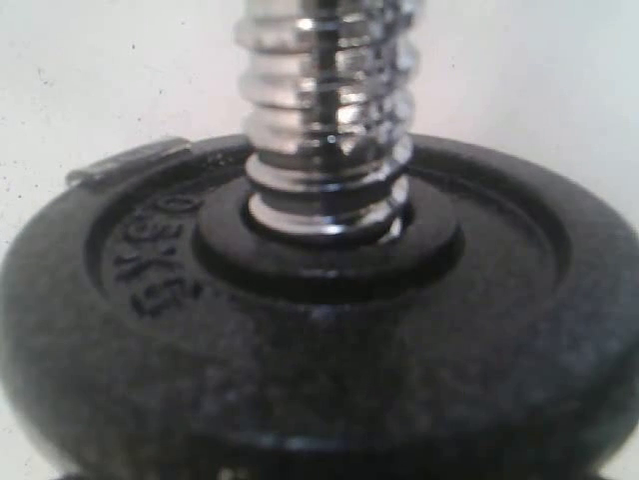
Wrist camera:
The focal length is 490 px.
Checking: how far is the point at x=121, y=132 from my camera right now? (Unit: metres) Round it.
I'd estimate 0.19 m.
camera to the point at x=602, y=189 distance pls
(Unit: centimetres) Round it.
The camera is 19 cm from the point at x=602, y=189.
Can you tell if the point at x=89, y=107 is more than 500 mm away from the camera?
No
